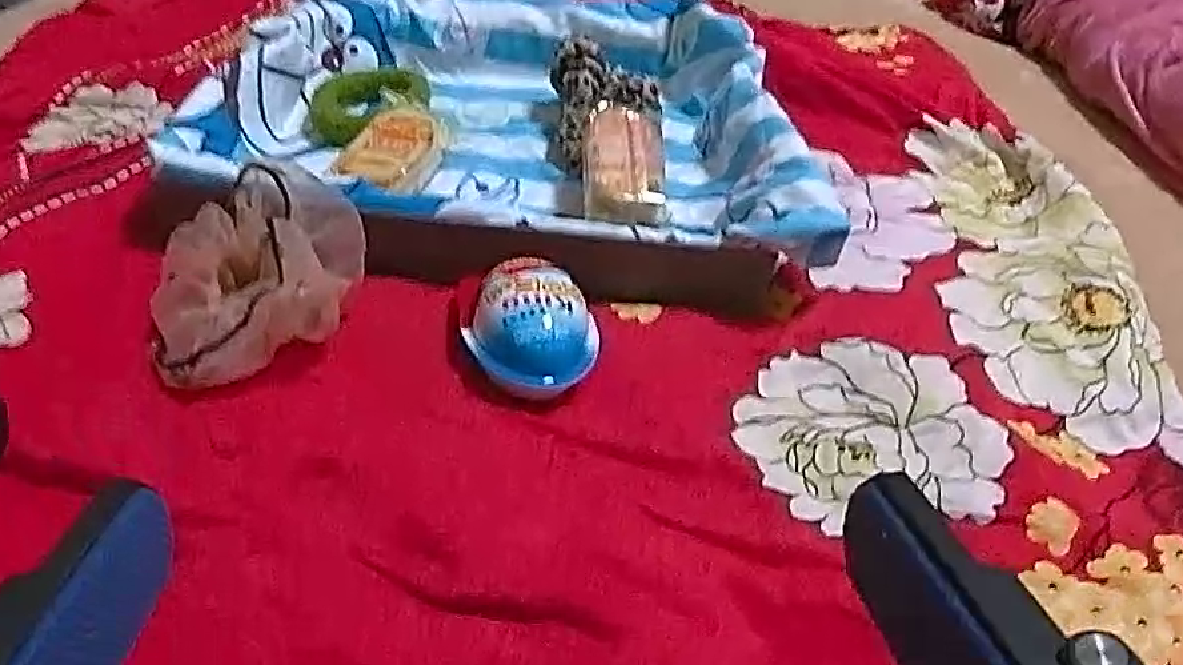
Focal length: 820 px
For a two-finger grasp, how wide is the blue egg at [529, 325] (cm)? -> 4.8 centimeters
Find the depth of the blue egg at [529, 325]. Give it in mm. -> 296 millimeters
